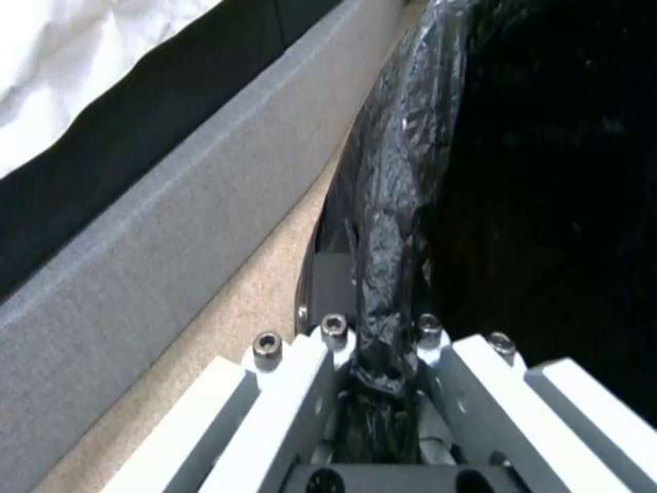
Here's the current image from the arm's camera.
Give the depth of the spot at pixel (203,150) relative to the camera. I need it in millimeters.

438 mm.

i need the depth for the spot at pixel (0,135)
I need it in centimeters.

26.9 cm.

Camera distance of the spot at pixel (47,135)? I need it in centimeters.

29.3 cm.

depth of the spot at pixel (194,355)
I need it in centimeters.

47.4 cm.

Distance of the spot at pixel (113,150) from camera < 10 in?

No.

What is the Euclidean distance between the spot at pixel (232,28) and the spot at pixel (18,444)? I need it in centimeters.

45.2 cm.

